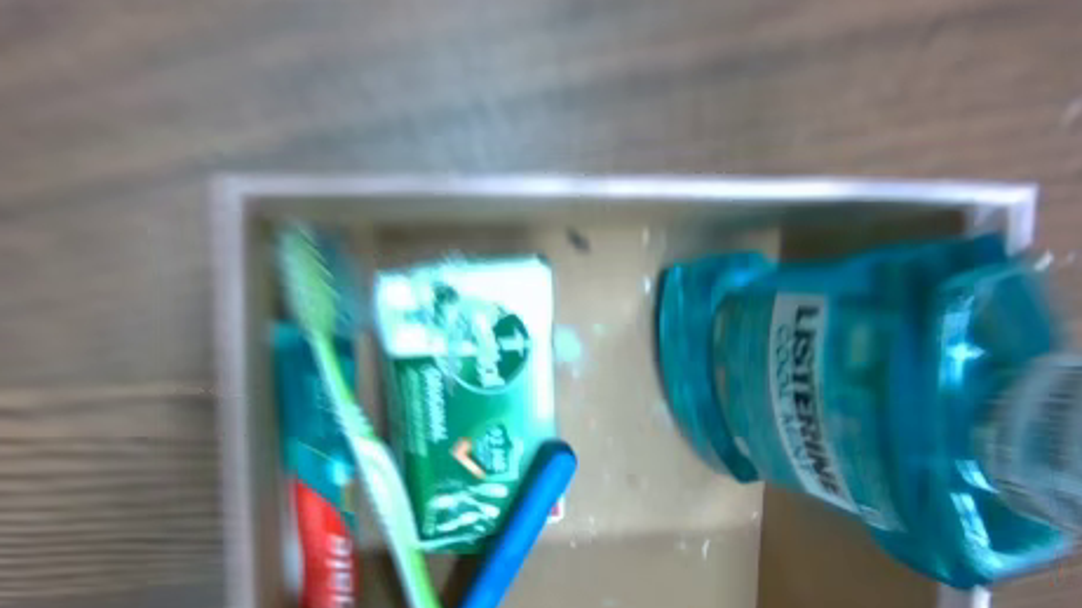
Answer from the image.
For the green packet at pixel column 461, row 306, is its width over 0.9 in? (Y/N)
Y

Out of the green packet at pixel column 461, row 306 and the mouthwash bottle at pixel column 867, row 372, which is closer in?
mouthwash bottle

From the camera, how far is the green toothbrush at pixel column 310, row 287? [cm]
22.0

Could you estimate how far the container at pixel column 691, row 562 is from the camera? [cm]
28.3

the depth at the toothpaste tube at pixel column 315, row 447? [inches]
9.0

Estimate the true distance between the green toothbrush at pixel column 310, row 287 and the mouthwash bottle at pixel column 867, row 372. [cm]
14.4

